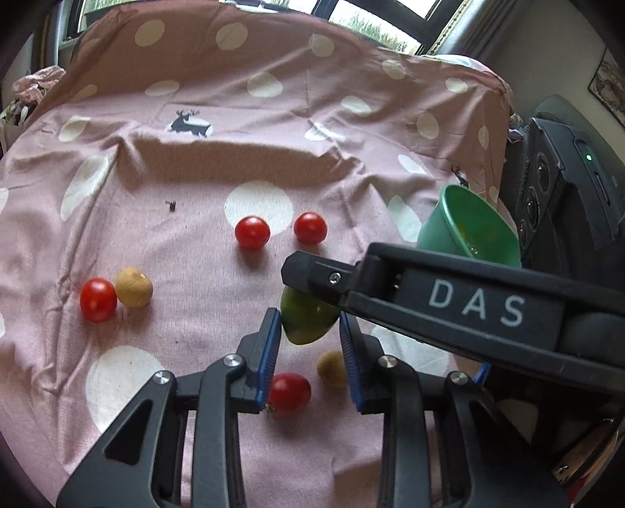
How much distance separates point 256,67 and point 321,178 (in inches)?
12.41

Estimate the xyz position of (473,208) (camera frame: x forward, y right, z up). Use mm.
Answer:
(281, 227, 67)

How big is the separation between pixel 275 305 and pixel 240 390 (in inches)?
4.13

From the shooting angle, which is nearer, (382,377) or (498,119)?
(382,377)

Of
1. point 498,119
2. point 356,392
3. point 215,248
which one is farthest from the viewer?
point 498,119

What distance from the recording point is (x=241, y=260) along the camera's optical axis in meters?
0.18

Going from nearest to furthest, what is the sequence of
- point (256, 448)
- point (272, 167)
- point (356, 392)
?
1. point (356, 392)
2. point (256, 448)
3. point (272, 167)

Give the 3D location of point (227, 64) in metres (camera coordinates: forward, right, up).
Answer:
(0.336, -0.167, 0.375)

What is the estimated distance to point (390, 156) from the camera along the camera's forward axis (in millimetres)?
398

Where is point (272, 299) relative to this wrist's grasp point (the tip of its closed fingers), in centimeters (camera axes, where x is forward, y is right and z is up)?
(4.3, -3.0, 0.3)

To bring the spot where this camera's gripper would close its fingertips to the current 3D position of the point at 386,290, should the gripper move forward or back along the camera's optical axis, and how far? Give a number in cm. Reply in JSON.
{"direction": "back", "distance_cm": 5.8}

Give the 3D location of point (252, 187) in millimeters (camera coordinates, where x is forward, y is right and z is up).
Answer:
(231, -62, 69)

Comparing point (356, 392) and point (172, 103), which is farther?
point (172, 103)

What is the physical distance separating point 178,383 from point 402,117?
611mm

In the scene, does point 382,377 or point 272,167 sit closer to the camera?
point 382,377

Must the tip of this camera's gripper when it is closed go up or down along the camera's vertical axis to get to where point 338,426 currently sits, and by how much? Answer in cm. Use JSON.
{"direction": "down", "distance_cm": 7.8}

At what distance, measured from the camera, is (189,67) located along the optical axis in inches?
12.39

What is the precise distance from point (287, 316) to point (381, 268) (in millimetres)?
61

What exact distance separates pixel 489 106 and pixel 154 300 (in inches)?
31.97

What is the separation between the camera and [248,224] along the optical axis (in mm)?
179

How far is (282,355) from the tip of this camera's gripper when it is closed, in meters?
0.04

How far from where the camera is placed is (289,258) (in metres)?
0.12

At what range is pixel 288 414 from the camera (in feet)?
0.38

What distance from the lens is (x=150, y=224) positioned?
0.17m

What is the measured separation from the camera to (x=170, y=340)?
12.8 centimetres

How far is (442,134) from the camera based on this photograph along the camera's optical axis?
484mm

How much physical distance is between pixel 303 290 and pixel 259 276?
0.08 metres
